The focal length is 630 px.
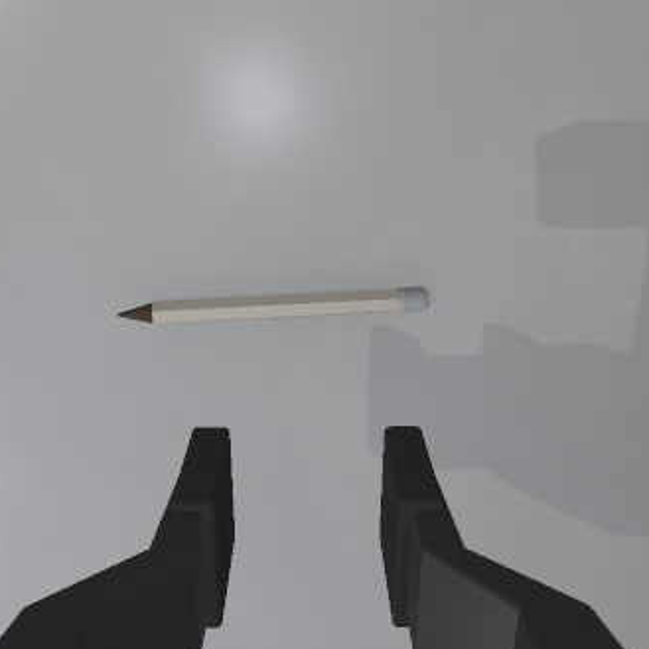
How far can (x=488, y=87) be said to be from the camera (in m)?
0.19

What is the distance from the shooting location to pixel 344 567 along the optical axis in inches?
10.08

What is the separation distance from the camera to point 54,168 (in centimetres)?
18.3

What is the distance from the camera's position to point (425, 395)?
0.748ft

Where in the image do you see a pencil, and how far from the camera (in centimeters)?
(281,306), 20.0 centimeters

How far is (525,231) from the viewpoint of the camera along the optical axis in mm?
207

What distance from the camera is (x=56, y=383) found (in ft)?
0.69

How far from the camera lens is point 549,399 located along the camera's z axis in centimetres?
23.4
